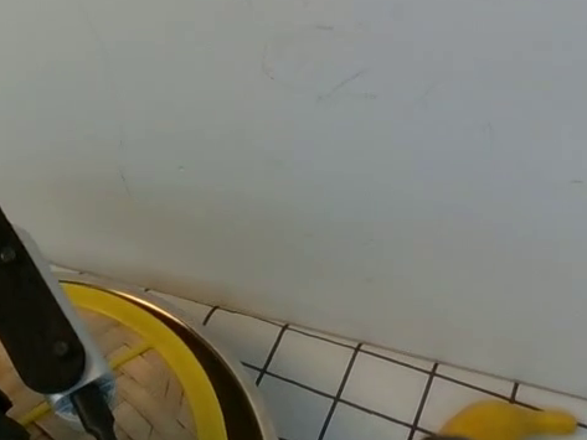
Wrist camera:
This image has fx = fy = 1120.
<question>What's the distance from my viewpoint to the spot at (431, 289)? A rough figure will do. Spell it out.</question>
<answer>Sixty-seven centimetres</answer>
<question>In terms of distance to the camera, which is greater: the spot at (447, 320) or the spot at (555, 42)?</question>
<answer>The spot at (447, 320)</answer>
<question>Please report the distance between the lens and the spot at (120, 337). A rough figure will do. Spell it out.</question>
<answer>Fifty-eight centimetres</answer>
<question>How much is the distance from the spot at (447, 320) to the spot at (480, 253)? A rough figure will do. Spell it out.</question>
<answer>Six centimetres</answer>
